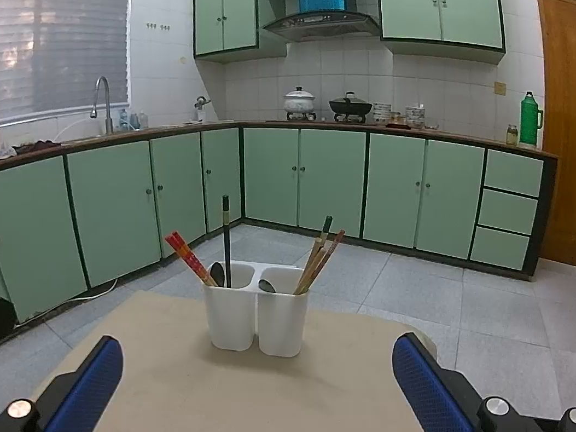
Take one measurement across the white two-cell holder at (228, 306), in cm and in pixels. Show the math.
Physical span ≈ 13.9 cm
Opposite edges: (227, 349), (231, 261)
Apparent span = √((231 - 227)² + (349 - 261)²) = 88 px
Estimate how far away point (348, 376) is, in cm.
44.4
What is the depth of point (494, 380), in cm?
95.7
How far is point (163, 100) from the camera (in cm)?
237.5
